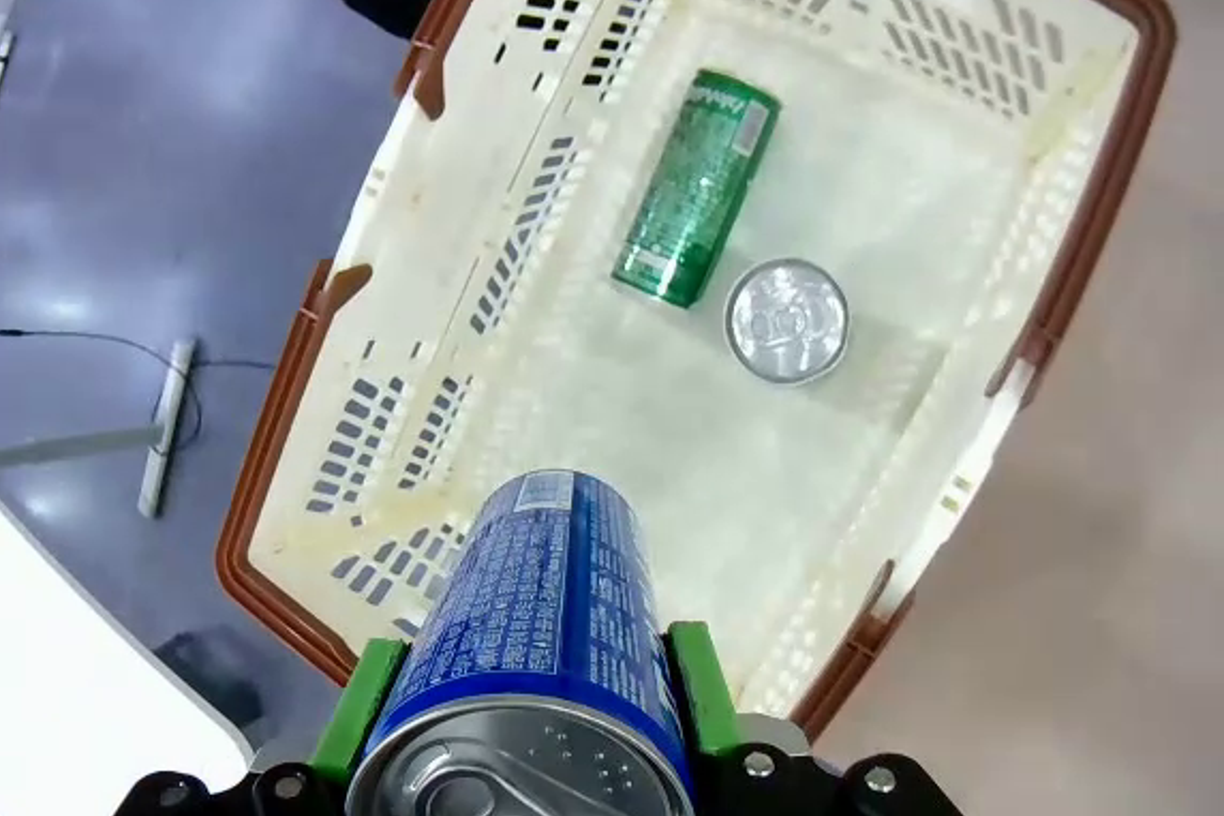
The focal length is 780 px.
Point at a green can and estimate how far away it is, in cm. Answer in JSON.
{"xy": [707, 163], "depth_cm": 38.0}
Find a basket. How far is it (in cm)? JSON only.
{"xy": [964, 82], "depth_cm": 31.9}
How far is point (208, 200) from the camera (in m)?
1.708
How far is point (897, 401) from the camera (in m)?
0.402
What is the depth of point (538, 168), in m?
0.391
